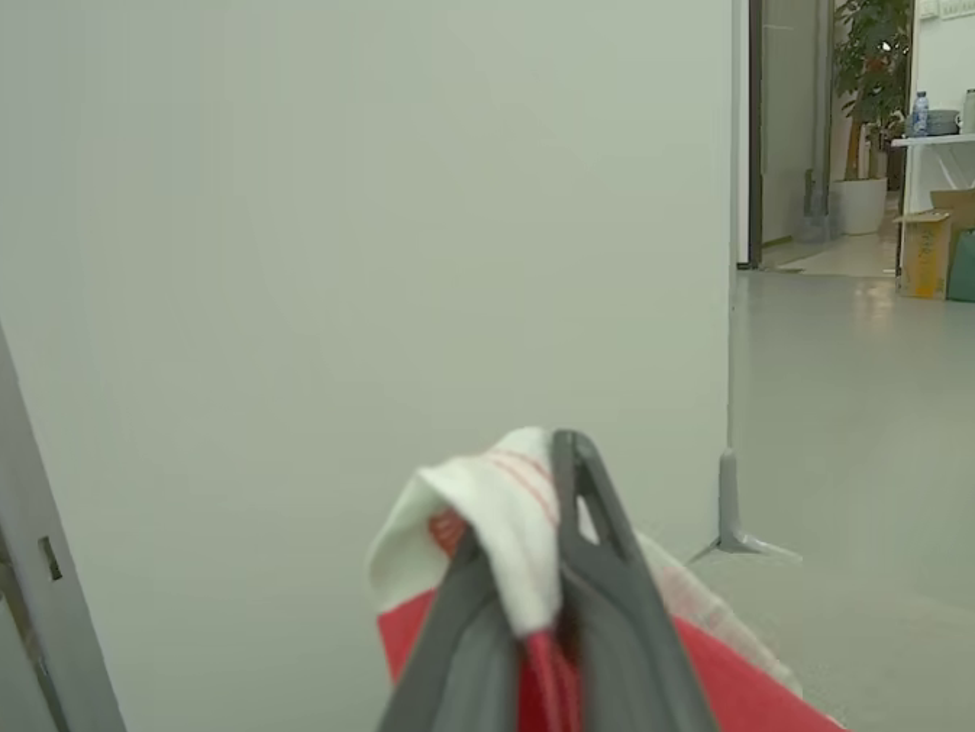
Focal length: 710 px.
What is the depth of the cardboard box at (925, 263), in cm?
316.6
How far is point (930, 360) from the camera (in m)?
2.50
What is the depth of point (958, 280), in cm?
311.0
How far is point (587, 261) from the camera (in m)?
0.87
